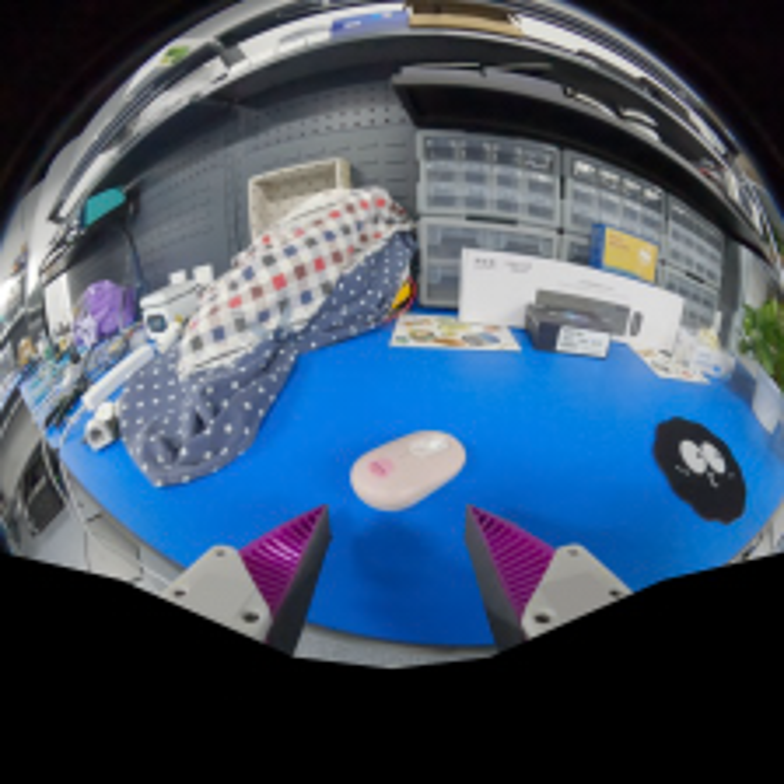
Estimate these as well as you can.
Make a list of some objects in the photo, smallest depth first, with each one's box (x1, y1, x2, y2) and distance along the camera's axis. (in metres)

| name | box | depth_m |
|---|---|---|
| pink computer mouse | [350, 430, 466, 511] | 0.221 |
| checkered polka dot cloth | [119, 220, 416, 486] | 0.305 |
| checkered polka dot cloth | [178, 189, 410, 378] | 0.402 |
| small black box | [525, 304, 609, 357] | 0.432 |
| clear plastic drawer cabinet | [416, 130, 560, 228] | 0.465 |
| clear plastic drawer cabinet | [560, 234, 592, 266] | 0.488 |
| illustrated paper card | [392, 315, 522, 350] | 0.533 |
| clear plastic drawer cabinet | [420, 217, 560, 308] | 0.547 |
| woven basket | [248, 158, 350, 238] | 0.655 |

